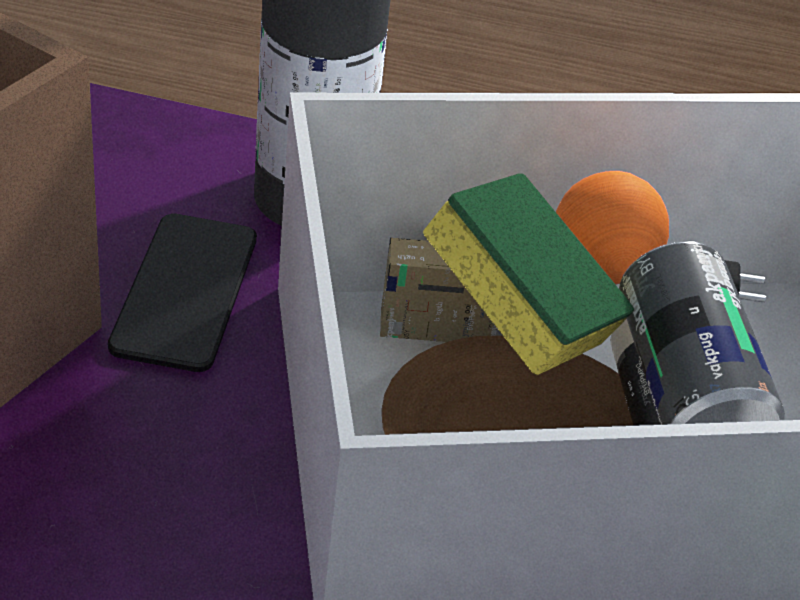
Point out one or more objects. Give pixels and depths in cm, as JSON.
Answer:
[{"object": "sponge", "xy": [527, 271], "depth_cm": 83.8}]

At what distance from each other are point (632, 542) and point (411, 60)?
68.39 inches

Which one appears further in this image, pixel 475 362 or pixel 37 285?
pixel 475 362

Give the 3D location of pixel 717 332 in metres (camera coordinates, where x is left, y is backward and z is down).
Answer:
(-0.175, -0.825, 0.018)

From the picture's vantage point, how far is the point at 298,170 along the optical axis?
0.908 m

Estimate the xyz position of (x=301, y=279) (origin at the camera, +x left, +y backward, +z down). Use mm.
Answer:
(60, -904, -12)

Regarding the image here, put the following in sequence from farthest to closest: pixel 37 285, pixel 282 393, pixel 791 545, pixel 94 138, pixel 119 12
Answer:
pixel 119 12
pixel 94 138
pixel 282 393
pixel 37 285
pixel 791 545

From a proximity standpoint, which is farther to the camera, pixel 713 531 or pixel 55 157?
pixel 55 157

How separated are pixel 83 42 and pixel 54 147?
1599 mm

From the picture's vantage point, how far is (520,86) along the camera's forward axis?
245.0cm

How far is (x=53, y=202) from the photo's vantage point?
906 millimetres

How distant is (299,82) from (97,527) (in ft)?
1.093

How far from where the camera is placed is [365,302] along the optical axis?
3.476 ft

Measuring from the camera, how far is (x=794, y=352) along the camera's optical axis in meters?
1.066

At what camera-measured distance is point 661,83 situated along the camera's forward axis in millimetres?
2498

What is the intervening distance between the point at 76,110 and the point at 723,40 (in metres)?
1.922

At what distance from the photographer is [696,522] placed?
81.8cm

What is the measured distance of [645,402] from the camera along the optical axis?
0.903 meters
